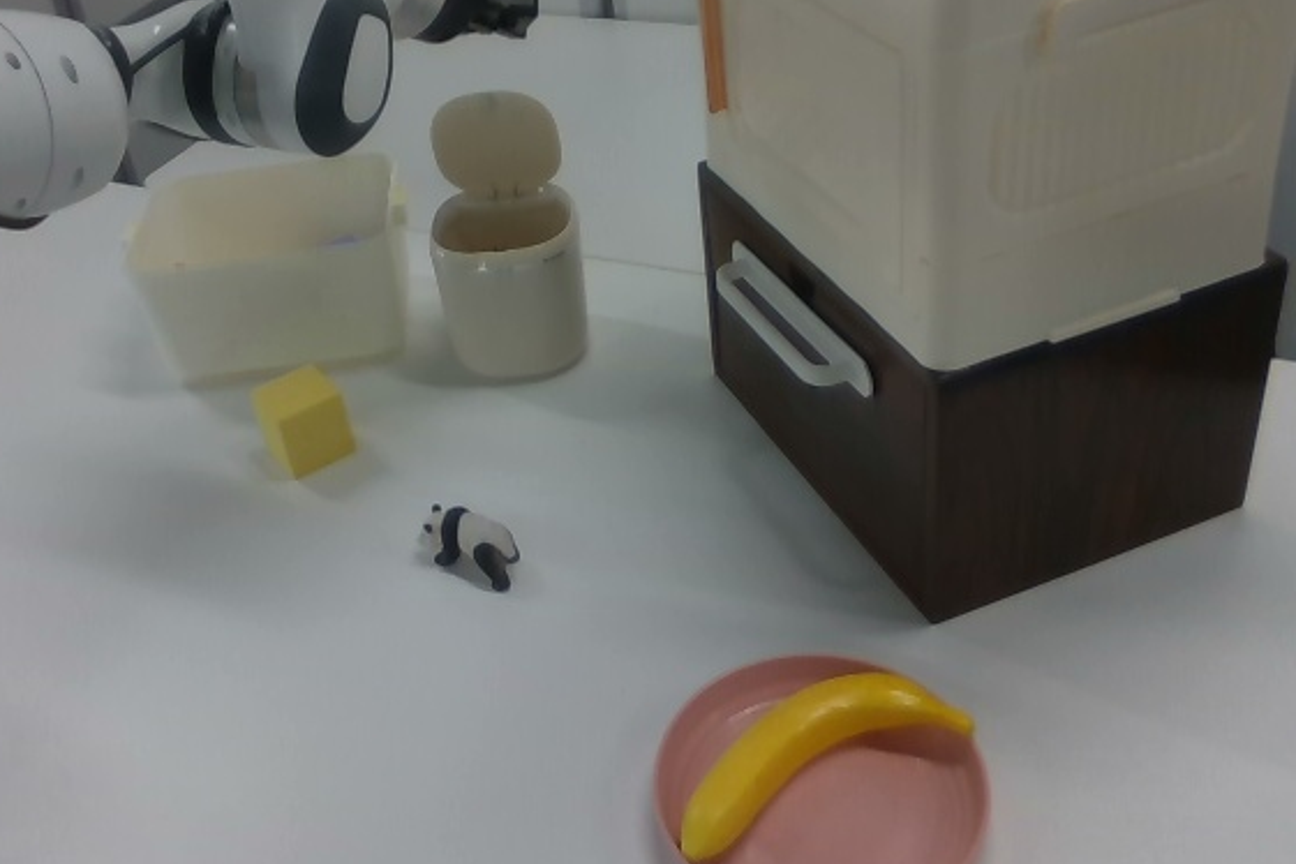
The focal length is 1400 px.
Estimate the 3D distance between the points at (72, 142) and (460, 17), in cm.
40.3
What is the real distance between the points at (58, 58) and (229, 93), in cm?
21.2
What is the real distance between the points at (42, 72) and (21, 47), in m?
0.016
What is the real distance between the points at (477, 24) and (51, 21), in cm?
42.3
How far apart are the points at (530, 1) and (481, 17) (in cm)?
4.2
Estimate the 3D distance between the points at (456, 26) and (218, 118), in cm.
21.0
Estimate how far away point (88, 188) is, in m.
0.738
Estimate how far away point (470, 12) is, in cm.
104.9
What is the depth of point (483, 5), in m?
1.064
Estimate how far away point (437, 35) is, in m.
1.049
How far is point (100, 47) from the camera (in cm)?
73.5
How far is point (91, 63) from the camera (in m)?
0.719
